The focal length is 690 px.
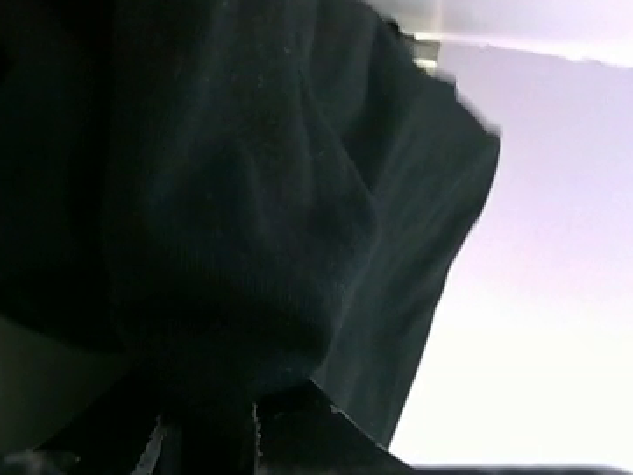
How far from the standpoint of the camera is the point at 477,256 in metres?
0.385

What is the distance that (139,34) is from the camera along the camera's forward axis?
0.286 ft

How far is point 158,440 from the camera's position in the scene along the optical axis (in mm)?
78

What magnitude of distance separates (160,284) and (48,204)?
22mm

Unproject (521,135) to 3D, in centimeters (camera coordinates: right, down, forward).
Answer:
(10.7, -5.4, 36.3)

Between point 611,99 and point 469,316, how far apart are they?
0.138 m

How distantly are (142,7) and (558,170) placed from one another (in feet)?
1.024

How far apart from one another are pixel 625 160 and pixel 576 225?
0.041m

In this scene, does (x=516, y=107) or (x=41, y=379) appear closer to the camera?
(x=41, y=379)

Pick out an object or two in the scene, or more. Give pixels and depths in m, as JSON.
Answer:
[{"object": "black t-shirt", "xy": [188, 118], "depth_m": 0.090}]

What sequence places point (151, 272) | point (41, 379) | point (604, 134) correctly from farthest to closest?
point (604, 134) > point (41, 379) > point (151, 272)

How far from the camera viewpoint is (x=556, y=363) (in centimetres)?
38.6

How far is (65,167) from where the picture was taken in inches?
3.65

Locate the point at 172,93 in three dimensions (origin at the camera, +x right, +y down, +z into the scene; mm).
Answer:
(-19, -19, 88)

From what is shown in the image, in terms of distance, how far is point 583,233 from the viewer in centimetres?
36.5

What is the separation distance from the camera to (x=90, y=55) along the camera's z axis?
9.1cm

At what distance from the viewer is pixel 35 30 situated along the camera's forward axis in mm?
88

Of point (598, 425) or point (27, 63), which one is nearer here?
point (27, 63)
